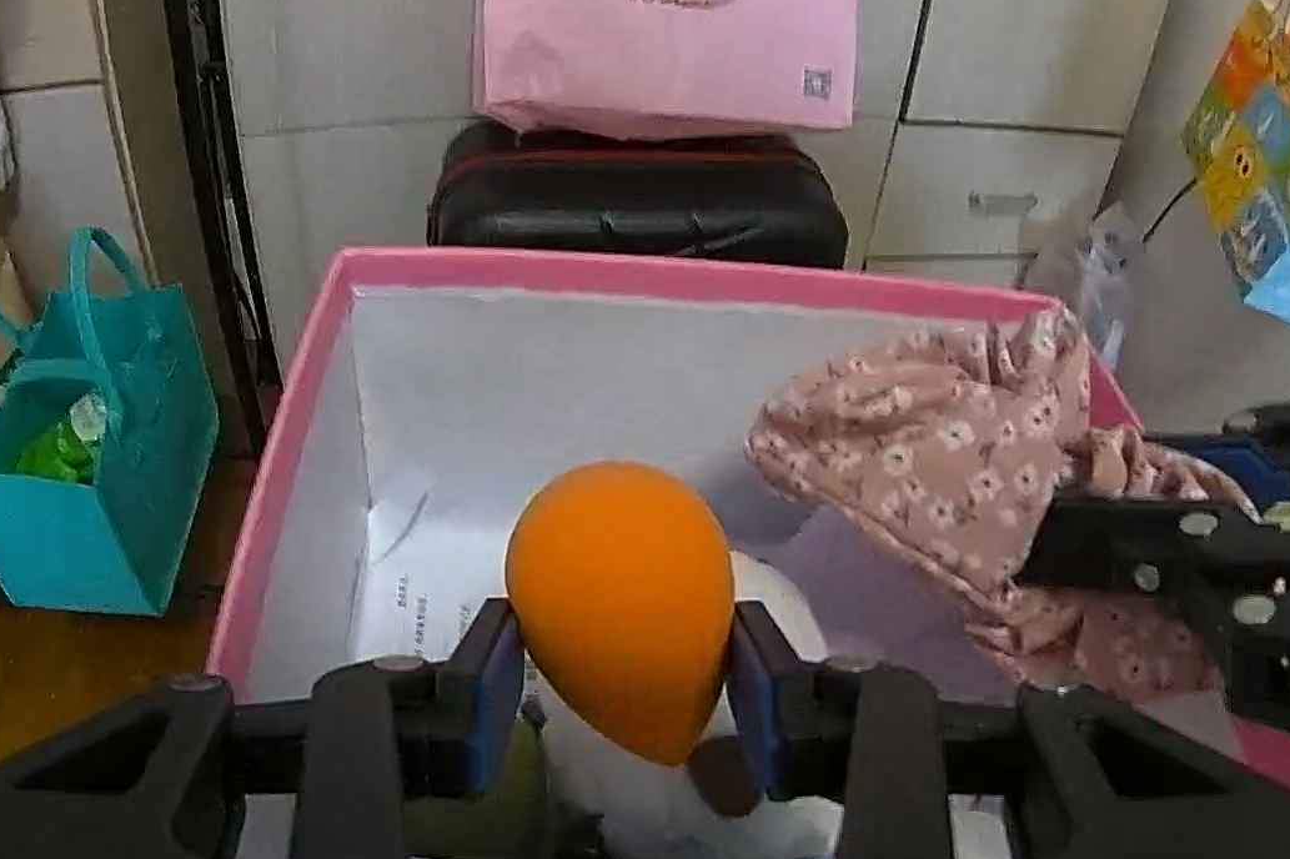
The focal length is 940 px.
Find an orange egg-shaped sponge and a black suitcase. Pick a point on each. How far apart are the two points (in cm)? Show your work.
Orange egg-shaped sponge: at (621, 589), depth ≈ 13.6 cm
Black suitcase: at (753, 200), depth ≈ 77.0 cm
Gap across the image ≈ 23.0 cm
Depth gap = 77.0 - 13.6 = 63.4 cm
Straight-line distance = sqrt(gap across the image^2 + depth gap^2) = sqrt(23.0^2 + 63.4^2) = 67.4 cm
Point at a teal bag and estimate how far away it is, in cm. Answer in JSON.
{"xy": [101, 549], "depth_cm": 71.5}
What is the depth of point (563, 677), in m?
0.140
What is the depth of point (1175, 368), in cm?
98.4
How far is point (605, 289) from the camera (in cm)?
24.0
